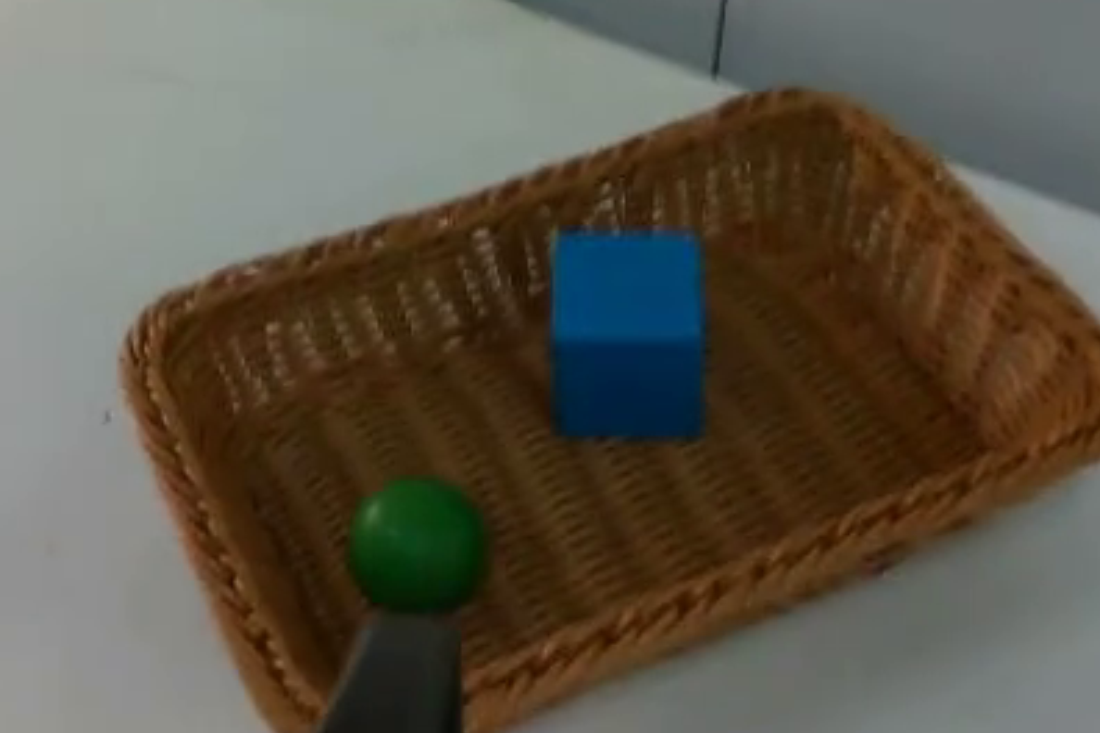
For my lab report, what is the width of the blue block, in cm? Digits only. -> 5
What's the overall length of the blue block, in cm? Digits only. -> 7
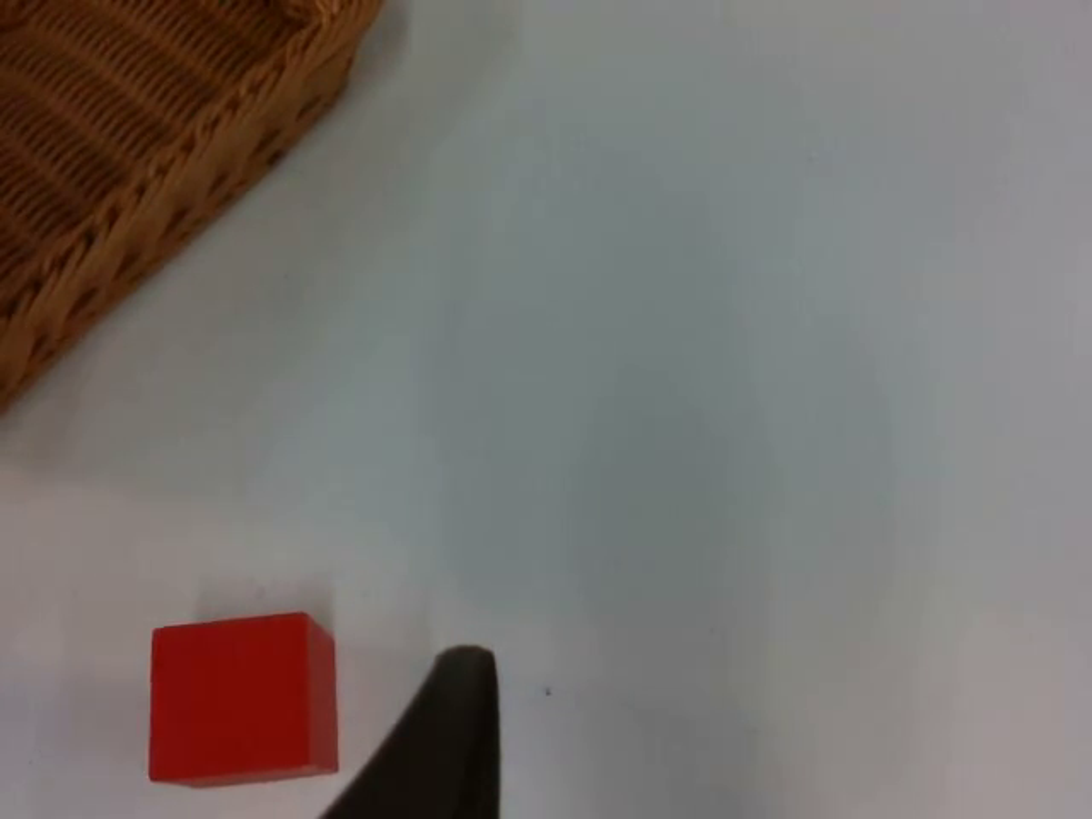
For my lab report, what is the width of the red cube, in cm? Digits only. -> 6
